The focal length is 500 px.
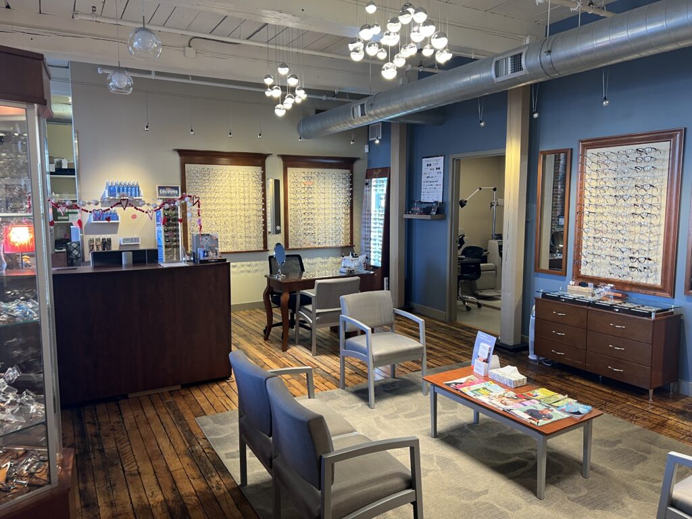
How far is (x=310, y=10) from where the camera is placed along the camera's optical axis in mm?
3924

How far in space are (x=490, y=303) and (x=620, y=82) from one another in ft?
14.5

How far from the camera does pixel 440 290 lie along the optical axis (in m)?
7.28

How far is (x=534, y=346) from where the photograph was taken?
527 centimetres

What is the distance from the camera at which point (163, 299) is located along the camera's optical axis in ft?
14.5

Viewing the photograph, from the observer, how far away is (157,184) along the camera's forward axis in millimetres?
7250

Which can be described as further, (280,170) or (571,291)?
(280,170)

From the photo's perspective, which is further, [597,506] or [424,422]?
[424,422]

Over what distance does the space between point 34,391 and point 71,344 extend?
1.99 m

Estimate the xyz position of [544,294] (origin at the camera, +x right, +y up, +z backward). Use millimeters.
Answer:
(2065, -362, -5156)

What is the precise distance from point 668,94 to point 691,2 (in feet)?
4.91

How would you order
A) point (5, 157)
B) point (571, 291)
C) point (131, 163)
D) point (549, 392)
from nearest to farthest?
point (5, 157), point (549, 392), point (571, 291), point (131, 163)

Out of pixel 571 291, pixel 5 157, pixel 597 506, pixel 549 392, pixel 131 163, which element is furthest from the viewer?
pixel 131 163

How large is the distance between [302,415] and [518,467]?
186cm

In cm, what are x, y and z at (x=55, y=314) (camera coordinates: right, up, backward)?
(-238, -45, -407)

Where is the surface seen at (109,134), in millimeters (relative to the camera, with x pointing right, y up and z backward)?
(-3272, 1728, -6863)

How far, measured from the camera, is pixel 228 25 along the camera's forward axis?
4.99 metres

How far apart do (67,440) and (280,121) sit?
5.80m

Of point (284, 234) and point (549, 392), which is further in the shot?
point (284, 234)

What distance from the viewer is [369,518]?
86.9 inches

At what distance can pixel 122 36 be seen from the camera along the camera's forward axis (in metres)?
5.08

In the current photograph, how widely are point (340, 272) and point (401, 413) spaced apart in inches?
101

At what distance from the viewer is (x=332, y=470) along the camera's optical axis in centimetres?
208
